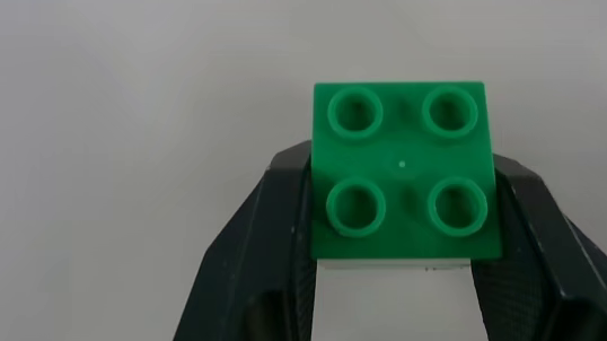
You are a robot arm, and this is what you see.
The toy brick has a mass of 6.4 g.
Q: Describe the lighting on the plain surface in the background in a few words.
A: Soft and fairly even
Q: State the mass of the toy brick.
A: 6.4 g
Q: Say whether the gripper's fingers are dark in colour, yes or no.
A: Yes, they are dark.
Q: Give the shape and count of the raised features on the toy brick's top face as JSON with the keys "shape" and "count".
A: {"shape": "hollow circle", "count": 4}
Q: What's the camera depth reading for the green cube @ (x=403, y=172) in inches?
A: 3.1
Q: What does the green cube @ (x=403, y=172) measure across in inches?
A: 1.2
